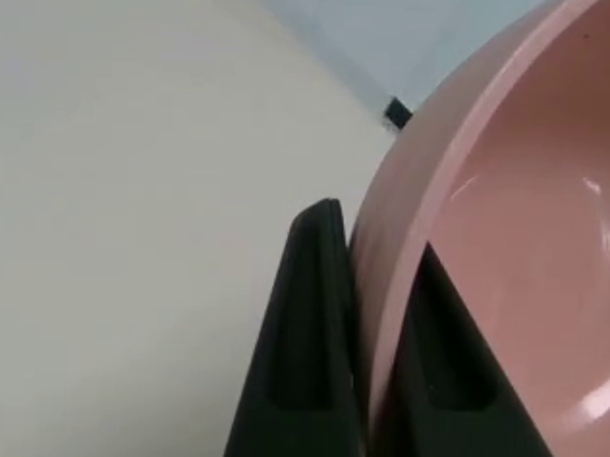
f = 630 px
(1) What distance is pixel 143,118 from the camera at?
Solution: 58.8 centimetres.
(2) Depth check: is pixel 60,405 in front of pixel 539,307 from the camera's point of view?
Solution: No.
(3) What's the distance from my viewpoint to pixel 593,215?
Solution: 16.1 centimetres.
(4) Check whether the distance from the camera to pixel 539,390 is below 11 centimetres.
Solution: No.
(5) Depth reading at pixel 433,182?
Solution: 8.3 centimetres.
(6) distance camera pixel 468,427
Solution: 7.3 centimetres.
